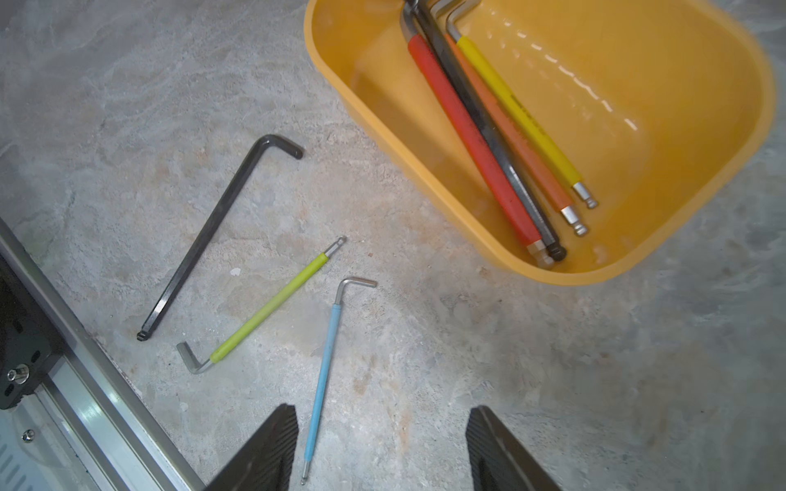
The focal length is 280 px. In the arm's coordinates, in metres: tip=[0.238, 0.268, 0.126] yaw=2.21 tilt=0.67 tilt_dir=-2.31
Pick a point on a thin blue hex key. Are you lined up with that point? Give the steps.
Thin blue hex key: pixel (324, 375)
Where the gripper would land, going straight down: (408, 359)
Gap right in the image ≈ -0.065 m
Gap up in the image ≈ -0.012 m
Image right, in the arm's axes = (cos(yaw), sin(yaw)) = (cos(2.21), sin(2.21)) = (-0.597, 0.803)
Image up, in the arm's axes = (-sin(yaw), cos(yaw)) = (-0.803, -0.597)
Move = gap right × image right + gap up × image up = -0.065 × (-0.597, 0.803) + (-0.012) × (-0.803, -0.597) = (0.048, -0.045) m
Goal = tip + move = (0.238, 0.268) + (0.048, -0.045) = (0.286, 0.223) m
Distance to move = √(0.048² + (-0.045)²) = 0.066 m
Lined up (within 0.02 m)? 0.066 ≥ 0.02, so no
